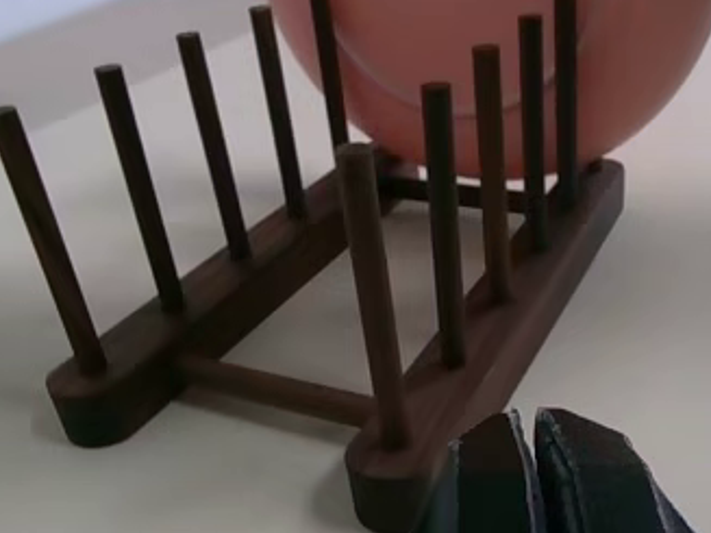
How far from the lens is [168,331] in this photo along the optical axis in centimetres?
28.7

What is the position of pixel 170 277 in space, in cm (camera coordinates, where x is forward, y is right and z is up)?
(29.6, -6.1, -0.4)

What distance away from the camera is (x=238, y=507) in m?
0.23

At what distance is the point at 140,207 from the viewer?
286mm

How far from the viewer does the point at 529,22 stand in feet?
0.95

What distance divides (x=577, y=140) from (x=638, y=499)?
26.4 centimetres

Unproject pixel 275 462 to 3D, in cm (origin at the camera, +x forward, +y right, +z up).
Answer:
(24.3, -2.3, -5.6)

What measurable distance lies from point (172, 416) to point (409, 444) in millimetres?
89

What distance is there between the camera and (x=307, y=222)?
35.0 cm

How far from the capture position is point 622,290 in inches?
12.01

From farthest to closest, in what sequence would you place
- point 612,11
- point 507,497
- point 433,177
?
point 612,11
point 433,177
point 507,497

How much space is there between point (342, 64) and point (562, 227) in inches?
4.77

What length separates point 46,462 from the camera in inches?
10.08

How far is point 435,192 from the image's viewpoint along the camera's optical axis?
224mm

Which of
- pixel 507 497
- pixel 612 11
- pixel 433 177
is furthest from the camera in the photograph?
pixel 612 11

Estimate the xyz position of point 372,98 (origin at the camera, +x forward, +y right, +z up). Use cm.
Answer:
(37.2, 0.8, 7.0)

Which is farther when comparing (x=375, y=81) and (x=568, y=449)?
(x=375, y=81)

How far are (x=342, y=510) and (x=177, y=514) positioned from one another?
0.146ft

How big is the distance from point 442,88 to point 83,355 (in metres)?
0.14

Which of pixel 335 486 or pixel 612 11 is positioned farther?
pixel 612 11

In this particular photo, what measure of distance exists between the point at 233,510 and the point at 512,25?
202mm

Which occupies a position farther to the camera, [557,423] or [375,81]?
[375,81]

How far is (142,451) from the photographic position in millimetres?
256
